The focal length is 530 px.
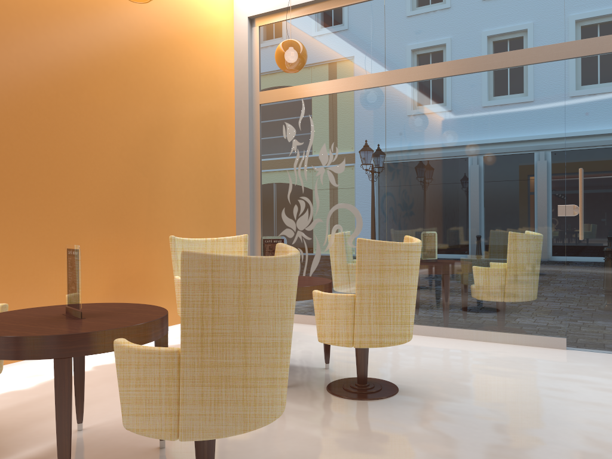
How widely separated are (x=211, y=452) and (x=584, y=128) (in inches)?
158

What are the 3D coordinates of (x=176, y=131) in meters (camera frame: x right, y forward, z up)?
(-1.31, 5.38, 0.99)

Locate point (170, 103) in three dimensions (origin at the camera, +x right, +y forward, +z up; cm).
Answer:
(-136, 530, 126)

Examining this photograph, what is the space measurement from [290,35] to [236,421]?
16.2 ft

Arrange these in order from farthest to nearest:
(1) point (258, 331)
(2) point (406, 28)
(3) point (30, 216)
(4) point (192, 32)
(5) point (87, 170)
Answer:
(4) point (192, 32), (2) point (406, 28), (5) point (87, 170), (3) point (30, 216), (1) point (258, 331)

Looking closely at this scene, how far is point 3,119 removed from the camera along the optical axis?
3.85m

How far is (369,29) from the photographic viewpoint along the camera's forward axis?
17.9 ft

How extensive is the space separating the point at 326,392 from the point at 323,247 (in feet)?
8.00

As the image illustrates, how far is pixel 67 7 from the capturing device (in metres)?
4.31

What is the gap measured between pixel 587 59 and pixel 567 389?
276cm

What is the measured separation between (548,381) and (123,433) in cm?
277

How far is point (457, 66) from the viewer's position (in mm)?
4996

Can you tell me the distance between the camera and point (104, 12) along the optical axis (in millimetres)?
4616

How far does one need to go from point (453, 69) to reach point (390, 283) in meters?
2.74

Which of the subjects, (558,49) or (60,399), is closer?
(60,399)

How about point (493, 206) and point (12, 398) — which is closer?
point (12, 398)

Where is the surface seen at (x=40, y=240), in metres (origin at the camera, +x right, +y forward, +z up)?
(-2.05, 4.09, -0.09)

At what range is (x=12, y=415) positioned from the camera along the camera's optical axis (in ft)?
10.1

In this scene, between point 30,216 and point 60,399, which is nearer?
point 60,399

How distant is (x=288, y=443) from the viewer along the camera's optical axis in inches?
105

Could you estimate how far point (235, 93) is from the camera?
6.20 m

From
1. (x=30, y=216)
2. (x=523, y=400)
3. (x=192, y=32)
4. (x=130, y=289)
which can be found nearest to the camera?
(x=523, y=400)

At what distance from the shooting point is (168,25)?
208 inches
